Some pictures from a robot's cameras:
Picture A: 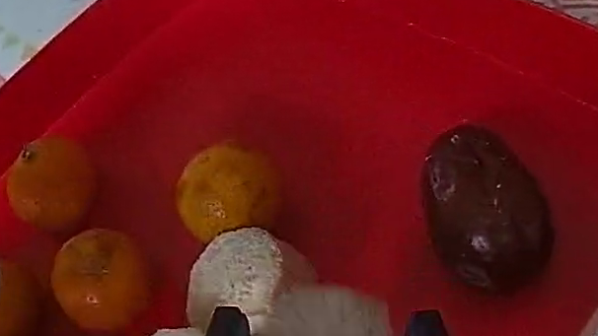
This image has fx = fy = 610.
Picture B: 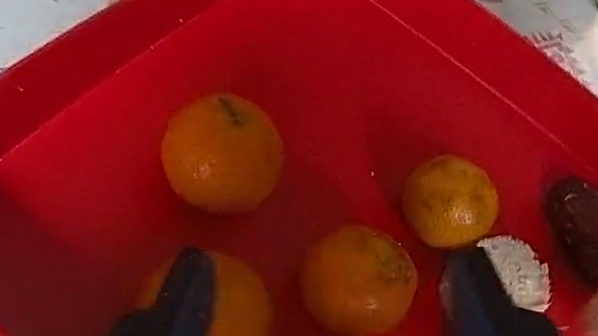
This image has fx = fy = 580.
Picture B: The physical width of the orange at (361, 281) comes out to 3cm.
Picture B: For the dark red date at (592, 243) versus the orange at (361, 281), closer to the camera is the orange.
